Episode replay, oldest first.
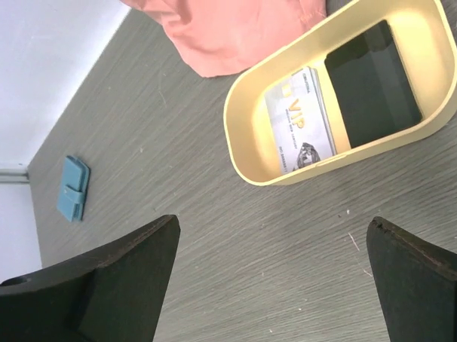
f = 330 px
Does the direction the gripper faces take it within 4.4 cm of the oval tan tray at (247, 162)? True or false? false
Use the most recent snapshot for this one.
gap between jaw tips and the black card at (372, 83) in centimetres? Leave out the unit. 15.8
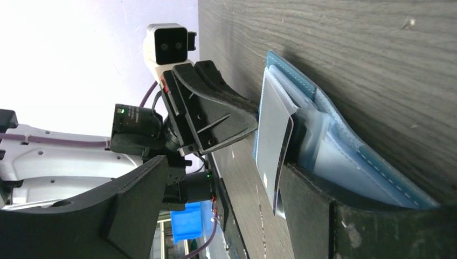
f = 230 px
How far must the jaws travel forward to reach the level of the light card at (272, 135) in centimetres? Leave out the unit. 0.9
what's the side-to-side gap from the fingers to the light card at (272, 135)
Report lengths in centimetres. right 3.2
